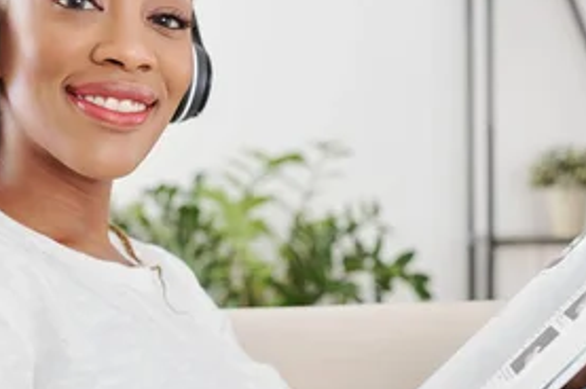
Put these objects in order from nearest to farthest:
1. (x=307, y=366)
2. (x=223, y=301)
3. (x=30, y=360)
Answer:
(x=30, y=360), (x=307, y=366), (x=223, y=301)

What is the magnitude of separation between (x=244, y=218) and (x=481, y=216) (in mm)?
759

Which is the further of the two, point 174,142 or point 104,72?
point 174,142

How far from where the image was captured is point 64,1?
1.07 m

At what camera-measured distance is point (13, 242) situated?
0.99 meters

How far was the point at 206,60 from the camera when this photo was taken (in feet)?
4.03

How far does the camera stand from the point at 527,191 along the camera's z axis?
11.5 ft

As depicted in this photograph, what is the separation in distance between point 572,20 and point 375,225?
800 mm

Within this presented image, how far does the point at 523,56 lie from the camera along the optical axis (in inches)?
138

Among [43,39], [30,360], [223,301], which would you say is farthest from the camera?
[223,301]

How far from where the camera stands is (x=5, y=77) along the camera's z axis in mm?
1103

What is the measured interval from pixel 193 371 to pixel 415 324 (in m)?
0.45

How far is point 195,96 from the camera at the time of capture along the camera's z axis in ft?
3.99

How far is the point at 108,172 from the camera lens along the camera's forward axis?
1085 millimetres

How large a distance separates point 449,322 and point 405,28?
211 cm

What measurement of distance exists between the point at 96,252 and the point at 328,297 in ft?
6.55

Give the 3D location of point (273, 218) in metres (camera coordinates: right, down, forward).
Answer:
(-0.05, 0.07, 3.46)

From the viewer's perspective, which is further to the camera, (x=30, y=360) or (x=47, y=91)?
(x=47, y=91)

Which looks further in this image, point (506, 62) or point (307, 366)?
point (506, 62)

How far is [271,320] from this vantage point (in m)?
1.45

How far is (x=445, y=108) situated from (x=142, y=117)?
96.3 inches

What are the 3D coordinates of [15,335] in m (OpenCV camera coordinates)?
(-0.20, 0.10, 0.90)

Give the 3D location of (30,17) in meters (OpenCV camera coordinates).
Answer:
(-0.22, -0.15, 1.07)
